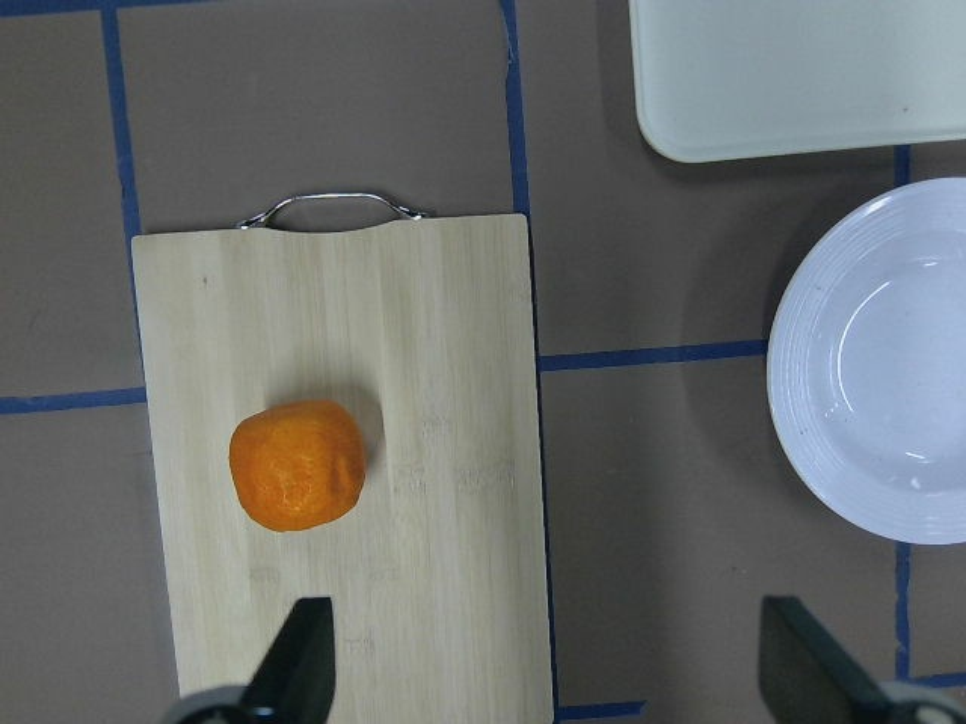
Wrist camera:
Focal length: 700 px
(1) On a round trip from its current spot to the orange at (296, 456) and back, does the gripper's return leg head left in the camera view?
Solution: No
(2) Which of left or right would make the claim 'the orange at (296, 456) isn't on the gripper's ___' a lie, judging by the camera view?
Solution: Left
